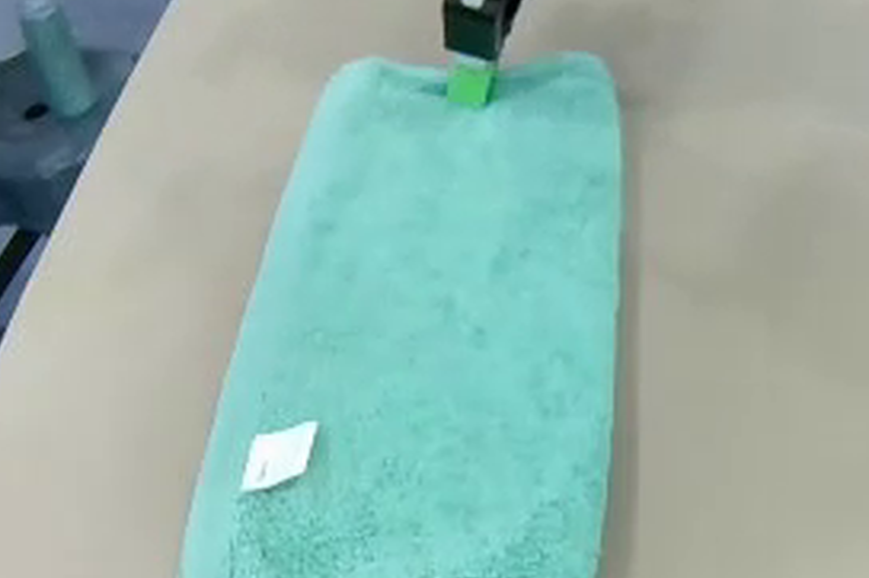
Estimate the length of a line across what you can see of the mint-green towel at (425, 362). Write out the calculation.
True size ≈ 17.5 cm
Opposite edges: (233, 353), (616, 371)
Size in the image = √((616 - 233)² + (371 - 353)²) = 383 px
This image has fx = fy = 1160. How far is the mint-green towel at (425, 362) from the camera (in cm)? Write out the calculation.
Distance from the camera = focal length · true size / size in the image = 1160 · 17.5 / 383 = 53.0 cm
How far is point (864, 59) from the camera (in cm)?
64.8
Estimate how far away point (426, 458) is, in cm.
48.2
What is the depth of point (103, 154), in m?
0.612
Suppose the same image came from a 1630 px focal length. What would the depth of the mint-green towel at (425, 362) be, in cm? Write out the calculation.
Distance from the camera = focal length · true size / size in the image = 1630 · 17.5 / 383 = 74.5 cm
